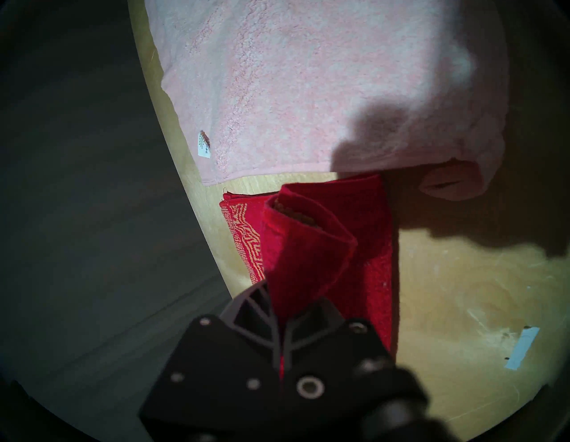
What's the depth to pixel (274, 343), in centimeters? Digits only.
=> 7.3
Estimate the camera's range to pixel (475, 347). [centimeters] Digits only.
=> 11.5
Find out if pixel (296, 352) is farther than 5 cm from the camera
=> Yes
